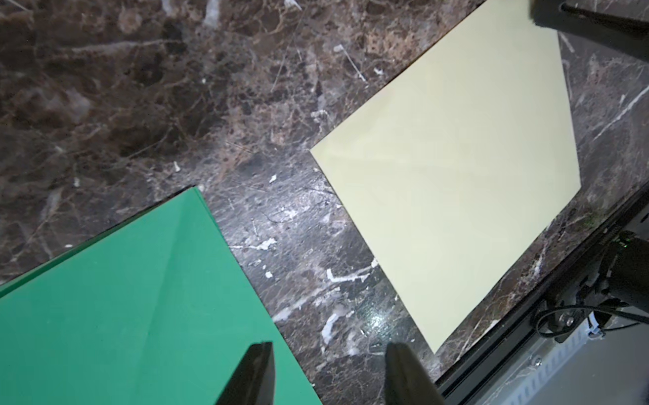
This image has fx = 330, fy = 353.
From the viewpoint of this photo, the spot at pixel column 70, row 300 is 14.4 cm away.
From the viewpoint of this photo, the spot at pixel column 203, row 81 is 14.0 cm away.
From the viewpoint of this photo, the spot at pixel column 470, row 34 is 19.5 cm away.
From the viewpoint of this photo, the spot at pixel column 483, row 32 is 19.9 cm away.
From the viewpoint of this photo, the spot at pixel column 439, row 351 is 28.0 cm away.
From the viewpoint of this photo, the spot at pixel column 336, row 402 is 24.2 cm away.
